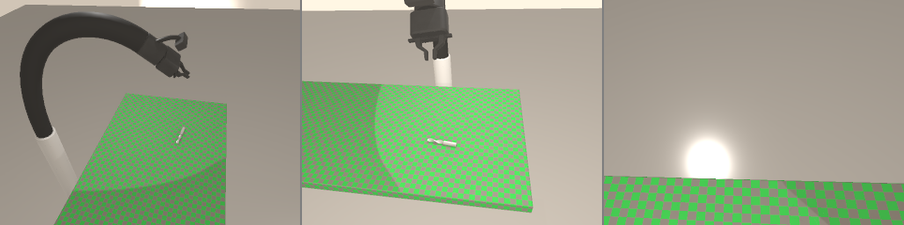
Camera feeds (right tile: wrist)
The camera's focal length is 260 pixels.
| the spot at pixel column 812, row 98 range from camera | 5.6 feet |
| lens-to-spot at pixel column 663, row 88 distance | 5.7 feet |
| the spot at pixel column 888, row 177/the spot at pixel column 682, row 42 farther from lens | The spot at pixel column 682, row 42 |
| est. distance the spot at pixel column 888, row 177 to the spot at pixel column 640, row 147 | 4.3 feet |
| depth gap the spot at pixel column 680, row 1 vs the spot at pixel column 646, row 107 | 2.5 feet |
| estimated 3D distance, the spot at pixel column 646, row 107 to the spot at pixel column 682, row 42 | 2.2 feet |
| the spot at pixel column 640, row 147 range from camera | 4.7 feet |
